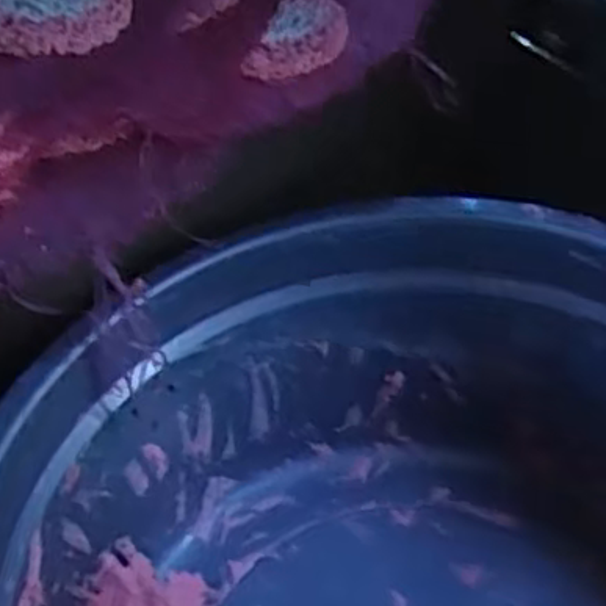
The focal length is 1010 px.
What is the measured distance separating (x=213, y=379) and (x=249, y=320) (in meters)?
0.040

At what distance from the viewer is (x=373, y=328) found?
57.0cm

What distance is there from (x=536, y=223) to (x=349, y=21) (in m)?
0.138

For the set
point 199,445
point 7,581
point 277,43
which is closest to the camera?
point 7,581

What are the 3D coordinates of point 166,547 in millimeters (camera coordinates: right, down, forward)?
(-80, 143, 582)

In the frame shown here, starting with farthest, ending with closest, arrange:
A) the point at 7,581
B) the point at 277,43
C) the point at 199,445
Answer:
the point at 199,445, the point at 277,43, the point at 7,581

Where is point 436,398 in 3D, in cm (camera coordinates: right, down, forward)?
(7.9, 5.7, 60.2)

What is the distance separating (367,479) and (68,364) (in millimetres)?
227

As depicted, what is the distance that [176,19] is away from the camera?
49.8 cm

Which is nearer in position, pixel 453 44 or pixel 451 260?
pixel 451 260

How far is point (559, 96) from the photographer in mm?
614

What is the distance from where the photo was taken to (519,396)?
1.913 ft

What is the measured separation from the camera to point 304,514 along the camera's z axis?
603 millimetres

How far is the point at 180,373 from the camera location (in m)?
0.529

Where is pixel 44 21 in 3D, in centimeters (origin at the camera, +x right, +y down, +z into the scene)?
(-11.9, -12.9, 46.9)

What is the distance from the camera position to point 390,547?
1.935 ft

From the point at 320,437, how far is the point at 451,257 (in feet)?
0.519

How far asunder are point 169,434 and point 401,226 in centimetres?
16.8

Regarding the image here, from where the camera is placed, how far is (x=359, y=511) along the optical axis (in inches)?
23.88

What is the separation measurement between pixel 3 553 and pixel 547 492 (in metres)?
0.310

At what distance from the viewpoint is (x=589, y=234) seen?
0.508 m

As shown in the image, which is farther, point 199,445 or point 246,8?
point 199,445

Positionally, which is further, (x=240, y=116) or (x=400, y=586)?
(x=400, y=586)
